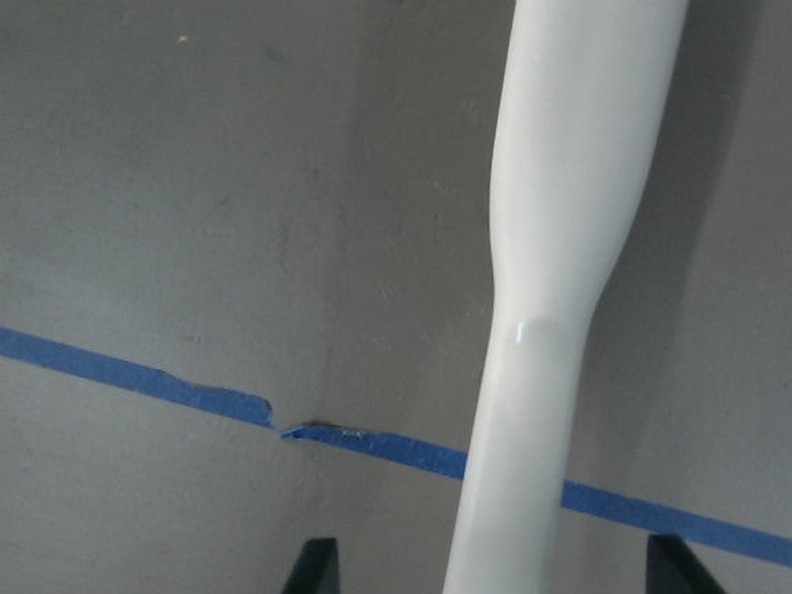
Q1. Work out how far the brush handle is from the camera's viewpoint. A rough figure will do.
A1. Roughly 6 inches.

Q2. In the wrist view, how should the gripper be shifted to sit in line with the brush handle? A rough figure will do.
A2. 1 inch to the right, 5 inches up.

